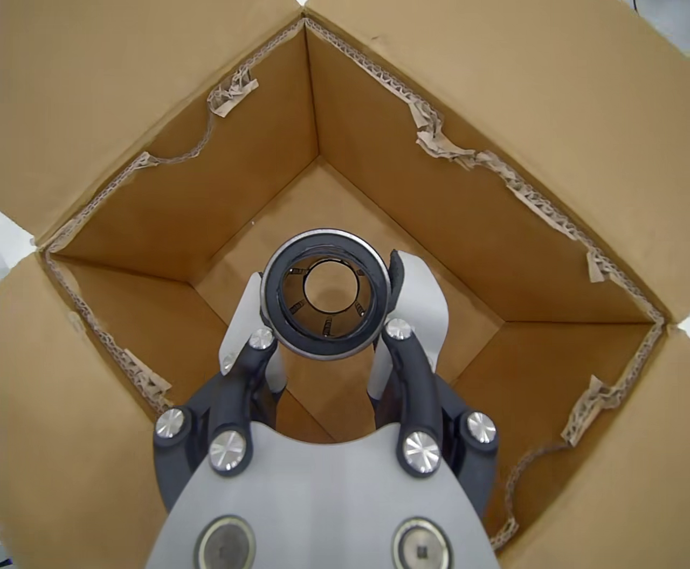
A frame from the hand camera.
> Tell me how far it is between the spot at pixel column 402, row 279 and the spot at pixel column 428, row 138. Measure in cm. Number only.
11
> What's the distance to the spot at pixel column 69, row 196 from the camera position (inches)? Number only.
5
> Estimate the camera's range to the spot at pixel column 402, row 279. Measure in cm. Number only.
10
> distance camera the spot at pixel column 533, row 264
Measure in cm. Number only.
18
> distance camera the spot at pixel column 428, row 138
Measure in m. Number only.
0.16
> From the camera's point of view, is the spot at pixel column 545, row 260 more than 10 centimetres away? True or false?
True
